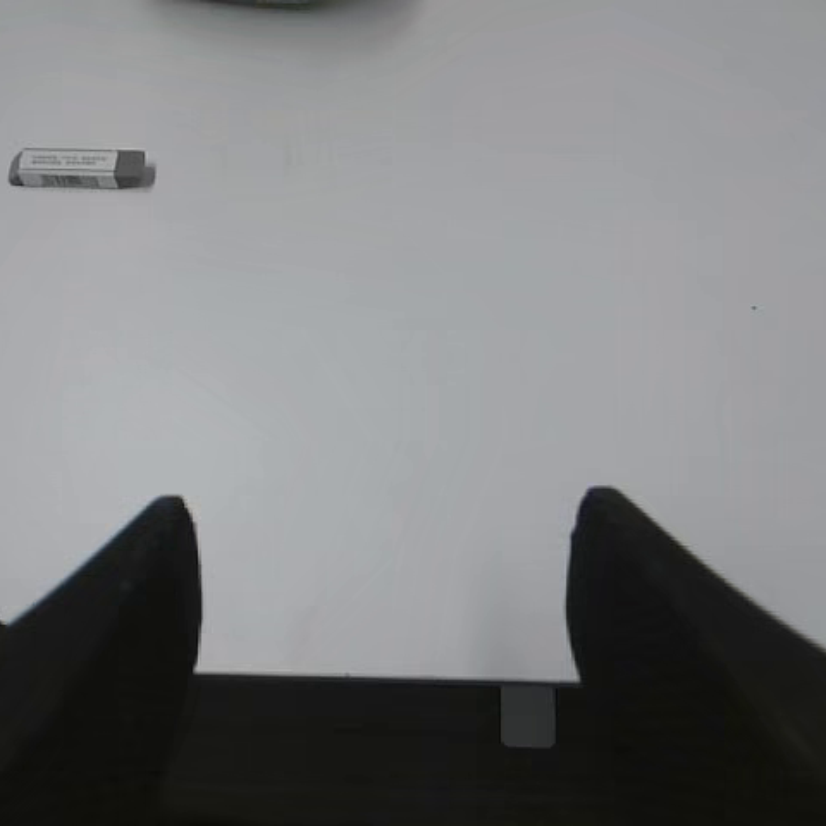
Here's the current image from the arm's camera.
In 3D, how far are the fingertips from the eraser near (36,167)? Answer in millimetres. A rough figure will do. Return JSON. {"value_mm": 337}
